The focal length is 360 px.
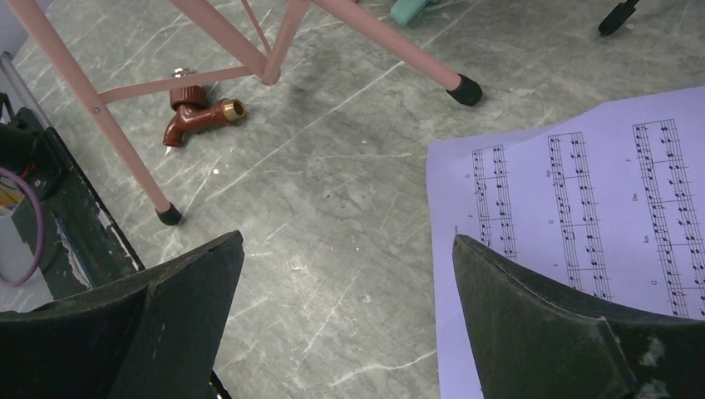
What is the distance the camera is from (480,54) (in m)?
0.304

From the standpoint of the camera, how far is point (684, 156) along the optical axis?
0.743 ft

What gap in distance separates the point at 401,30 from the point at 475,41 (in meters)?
0.071

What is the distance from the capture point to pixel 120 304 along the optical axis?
75mm

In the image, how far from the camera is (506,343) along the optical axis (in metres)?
0.094

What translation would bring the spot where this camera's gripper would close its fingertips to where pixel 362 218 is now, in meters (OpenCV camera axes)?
(0.008, -0.001, 0.160)

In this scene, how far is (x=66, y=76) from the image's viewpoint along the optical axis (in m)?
0.240

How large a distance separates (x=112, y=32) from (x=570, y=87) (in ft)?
2.055

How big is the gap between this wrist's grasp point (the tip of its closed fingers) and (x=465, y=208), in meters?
0.145

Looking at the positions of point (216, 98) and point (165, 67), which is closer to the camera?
point (216, 98)

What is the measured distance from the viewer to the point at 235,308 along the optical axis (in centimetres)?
33.6

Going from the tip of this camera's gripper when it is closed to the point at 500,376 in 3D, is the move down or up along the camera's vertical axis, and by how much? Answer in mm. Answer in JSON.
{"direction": "down", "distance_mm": 30}

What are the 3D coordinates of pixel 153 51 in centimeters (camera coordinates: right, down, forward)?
(-28.2, -20.0, 49.1)

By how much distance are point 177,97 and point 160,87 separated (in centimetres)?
10.2

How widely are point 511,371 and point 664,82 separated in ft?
0.860

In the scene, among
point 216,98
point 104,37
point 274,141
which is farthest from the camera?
point 104,37

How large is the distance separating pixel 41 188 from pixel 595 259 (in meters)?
0.657

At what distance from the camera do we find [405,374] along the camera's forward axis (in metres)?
0.265

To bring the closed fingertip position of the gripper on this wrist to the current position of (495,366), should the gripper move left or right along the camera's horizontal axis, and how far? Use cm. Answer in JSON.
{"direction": "right", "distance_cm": 4.5}

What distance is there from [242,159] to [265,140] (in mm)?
33

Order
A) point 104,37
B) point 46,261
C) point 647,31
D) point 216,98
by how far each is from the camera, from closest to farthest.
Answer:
point 647,31, point 216,98, point 46,261, point 104,37

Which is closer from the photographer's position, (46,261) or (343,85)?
(343,85)

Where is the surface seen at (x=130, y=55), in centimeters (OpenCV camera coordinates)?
(-32.8, -20.4, 51.2)

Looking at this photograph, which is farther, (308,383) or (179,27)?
(179,27)

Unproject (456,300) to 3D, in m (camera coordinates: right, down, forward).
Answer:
(0.070, 0.074, 0.259)

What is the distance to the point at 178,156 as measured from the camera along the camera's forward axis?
1.374ft

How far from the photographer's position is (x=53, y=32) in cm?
22.2
